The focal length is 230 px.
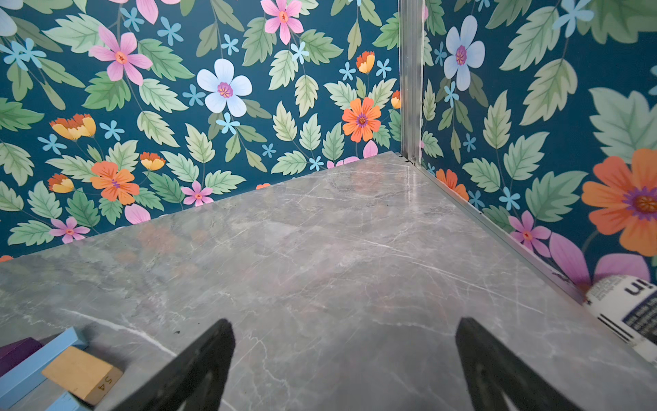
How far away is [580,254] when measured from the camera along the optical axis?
24.4 centimetres

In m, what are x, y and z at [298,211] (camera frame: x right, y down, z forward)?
(-0.057, 0.014, 0.395)

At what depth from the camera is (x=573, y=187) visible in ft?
0.788

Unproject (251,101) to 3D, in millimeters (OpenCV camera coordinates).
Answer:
(-150, -175, 426)

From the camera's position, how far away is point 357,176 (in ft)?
1.521

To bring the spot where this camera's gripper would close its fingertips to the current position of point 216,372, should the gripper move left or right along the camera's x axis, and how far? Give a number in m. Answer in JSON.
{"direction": "left", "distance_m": 0.048}

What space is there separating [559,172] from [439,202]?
13.5cm

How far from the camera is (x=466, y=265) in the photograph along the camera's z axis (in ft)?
0.834

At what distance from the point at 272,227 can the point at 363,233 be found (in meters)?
0.147

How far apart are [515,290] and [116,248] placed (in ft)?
1.906

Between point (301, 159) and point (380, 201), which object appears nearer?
point (380, 201)

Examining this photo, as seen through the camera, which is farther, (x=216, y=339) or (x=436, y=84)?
(x=436, y=84)

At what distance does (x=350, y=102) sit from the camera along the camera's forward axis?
47.2cm

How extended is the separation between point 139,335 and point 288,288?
168 mm

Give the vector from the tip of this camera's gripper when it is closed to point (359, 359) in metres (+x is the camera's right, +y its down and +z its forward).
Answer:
(0.018, 0.074, 0.102)

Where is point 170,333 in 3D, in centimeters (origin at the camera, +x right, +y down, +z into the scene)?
(-17.5, 13.2, 24.8)

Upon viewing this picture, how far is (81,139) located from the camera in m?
0.390

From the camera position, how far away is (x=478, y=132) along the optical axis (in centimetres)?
34.6

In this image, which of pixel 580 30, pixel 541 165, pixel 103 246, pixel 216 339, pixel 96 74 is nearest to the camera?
pixel 216 339

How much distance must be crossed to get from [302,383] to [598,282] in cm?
27.8

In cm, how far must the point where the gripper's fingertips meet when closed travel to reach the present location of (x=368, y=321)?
14.3

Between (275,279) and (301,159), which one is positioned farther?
(301,159)

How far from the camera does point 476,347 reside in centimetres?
8.2

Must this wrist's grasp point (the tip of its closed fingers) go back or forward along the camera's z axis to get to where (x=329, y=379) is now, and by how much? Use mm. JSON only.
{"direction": "forward", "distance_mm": 94}

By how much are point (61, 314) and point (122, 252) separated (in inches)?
4.16

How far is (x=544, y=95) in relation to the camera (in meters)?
0.248

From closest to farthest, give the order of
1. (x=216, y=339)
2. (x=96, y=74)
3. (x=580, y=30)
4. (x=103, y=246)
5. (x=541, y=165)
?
(x=216, y=339) → (x=580, y=30) → (x=541, y=165) → (x=96, y=74) → (x=103, y=246)
